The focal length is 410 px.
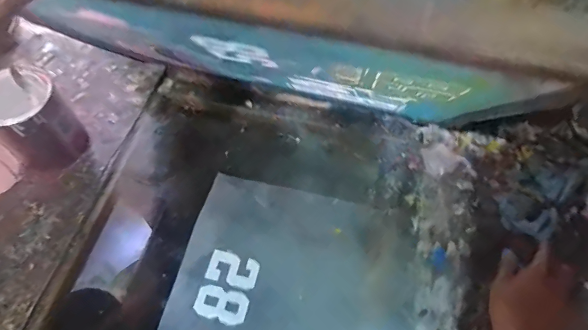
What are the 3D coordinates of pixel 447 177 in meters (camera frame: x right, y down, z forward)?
(0.257, 0.022, 0.686)

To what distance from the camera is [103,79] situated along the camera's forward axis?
0.794 m

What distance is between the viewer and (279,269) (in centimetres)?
60.5

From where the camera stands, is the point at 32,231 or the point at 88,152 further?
the point at 88,152

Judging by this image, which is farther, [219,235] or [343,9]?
[219,235]

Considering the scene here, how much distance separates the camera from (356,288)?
1.947ft

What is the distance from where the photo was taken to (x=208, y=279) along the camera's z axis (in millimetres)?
590

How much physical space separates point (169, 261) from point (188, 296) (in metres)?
0.064

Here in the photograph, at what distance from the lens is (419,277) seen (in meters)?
0.598

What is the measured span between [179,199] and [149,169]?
7.9 cm

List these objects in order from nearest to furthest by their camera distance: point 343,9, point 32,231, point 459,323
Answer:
1. point 343,9
2. point 459,323
3. point 32,231

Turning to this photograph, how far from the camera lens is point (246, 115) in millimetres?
749

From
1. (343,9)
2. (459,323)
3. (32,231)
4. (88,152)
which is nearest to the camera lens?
(343,9)

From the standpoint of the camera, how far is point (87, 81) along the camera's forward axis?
0.790m

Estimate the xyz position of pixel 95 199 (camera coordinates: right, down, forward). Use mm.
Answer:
(-322, 56, 656)

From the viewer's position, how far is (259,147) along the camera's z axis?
2.378ft

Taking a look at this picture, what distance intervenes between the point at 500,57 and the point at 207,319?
1.593 feet

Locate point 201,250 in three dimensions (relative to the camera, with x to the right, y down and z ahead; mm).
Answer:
(-138, 127, 608)

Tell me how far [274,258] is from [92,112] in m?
0.442

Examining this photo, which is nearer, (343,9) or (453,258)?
(343,9)

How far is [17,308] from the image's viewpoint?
573mm

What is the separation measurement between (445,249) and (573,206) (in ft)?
0.735

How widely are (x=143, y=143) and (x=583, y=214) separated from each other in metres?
0.723
